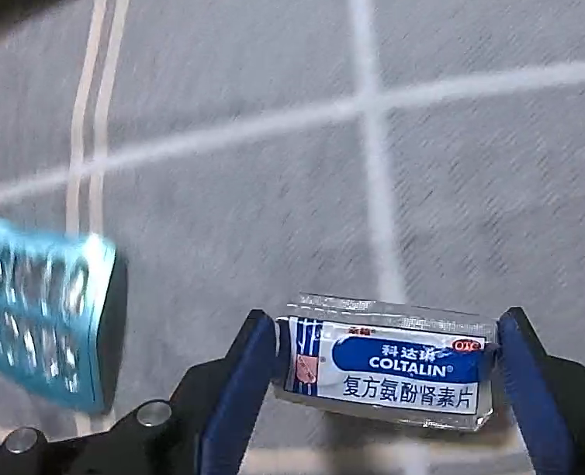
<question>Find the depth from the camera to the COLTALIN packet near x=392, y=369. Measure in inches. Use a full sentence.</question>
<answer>The camera is separated from the COLTALIN packet near x=392, y=369 by 4.4 inches.</answer>
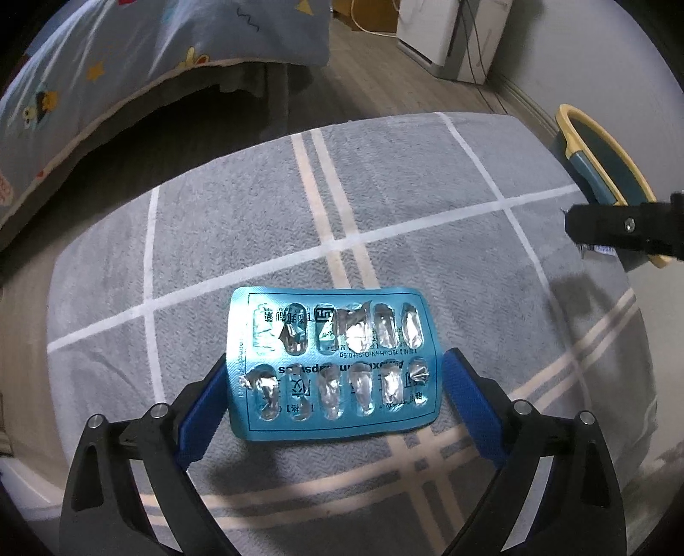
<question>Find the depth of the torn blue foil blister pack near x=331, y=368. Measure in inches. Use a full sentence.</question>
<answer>The camera is separated from the torn blue foil blister pack near x=331, y=368 by 4.1 inches.</answer>
